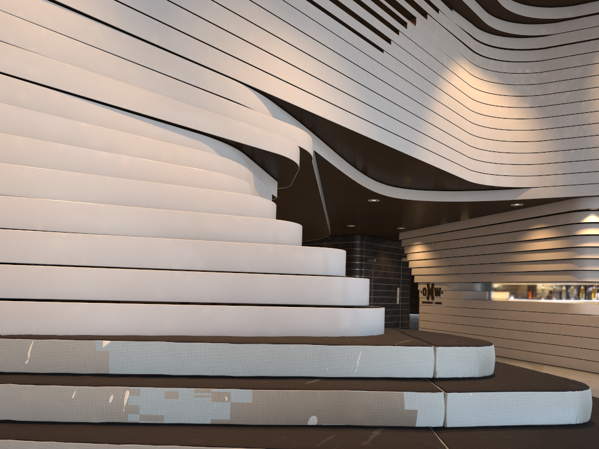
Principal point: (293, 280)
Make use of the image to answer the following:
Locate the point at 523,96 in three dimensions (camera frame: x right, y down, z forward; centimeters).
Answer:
(360, -288, 808)

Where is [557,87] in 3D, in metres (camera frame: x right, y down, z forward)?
(4.05, -2.96, 7.92)

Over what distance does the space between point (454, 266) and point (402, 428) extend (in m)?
9.30

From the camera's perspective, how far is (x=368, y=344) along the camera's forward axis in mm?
2579

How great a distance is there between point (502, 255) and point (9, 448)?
9.30 m

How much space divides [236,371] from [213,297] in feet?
1.78

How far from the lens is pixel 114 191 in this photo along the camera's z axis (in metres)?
3.00

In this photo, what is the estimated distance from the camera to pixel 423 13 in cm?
679

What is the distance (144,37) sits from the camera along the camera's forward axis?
3588mm

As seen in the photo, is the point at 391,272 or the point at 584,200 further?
the point at 391,272

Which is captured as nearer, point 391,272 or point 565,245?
point 565,245

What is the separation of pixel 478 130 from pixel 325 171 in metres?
2.88

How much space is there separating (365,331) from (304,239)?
426 inches

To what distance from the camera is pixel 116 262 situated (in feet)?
9.12

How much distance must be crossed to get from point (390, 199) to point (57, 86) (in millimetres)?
6151

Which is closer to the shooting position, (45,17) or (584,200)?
(45,17)

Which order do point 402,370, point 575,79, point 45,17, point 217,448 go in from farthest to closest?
point 575,79, point 45,17, point 402,370, point 217,448

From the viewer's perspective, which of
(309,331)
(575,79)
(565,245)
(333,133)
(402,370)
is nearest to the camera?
(402,370)

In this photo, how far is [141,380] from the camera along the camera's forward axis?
2374 millimetres

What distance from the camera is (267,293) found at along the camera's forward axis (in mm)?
2946

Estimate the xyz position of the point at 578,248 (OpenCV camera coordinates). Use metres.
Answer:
(4.55, -0.51, 8.23)

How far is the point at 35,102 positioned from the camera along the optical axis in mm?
3035

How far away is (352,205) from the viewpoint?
9142 millimetres
